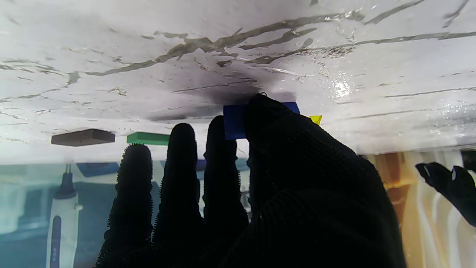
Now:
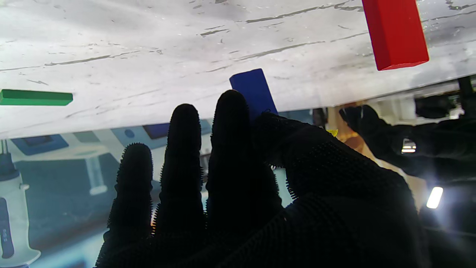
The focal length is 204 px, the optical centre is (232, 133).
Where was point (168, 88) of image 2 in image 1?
hidden
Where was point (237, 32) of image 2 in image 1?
[367, 102]
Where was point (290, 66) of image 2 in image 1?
[378, 124]
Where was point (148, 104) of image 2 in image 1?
hidden
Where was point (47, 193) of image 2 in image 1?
[97, 216]
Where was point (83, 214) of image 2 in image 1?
hidden
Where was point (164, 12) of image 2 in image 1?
[330, 90]
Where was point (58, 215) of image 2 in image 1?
[103, 239]
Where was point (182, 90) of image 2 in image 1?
hidden
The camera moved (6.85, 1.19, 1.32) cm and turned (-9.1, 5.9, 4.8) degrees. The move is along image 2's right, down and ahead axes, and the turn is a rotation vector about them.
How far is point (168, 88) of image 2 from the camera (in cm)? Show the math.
Match in image 1: hidden, so can't triangulate
Estimated depth ≈ 20.5 cm
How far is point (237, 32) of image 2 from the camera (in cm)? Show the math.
Match in image 1: (367, 102)
Lens distortion: small
With the camera's turn undone = (367, 102) rotated by (9.1, -5.9, -4.8) degrees = (339, 60)
Shift in x = 339 − 237 = 102 px
Pixels from centre = 339 − 232 = 107 px
Depth = (focal length × move right − pixels from centre × move ahead) / shift = (204 × 6.85 − 107 × 1.32) / 102 = (1397.4 − 141.24) / 102 = 1256.16 / 102 = 12.3 cm
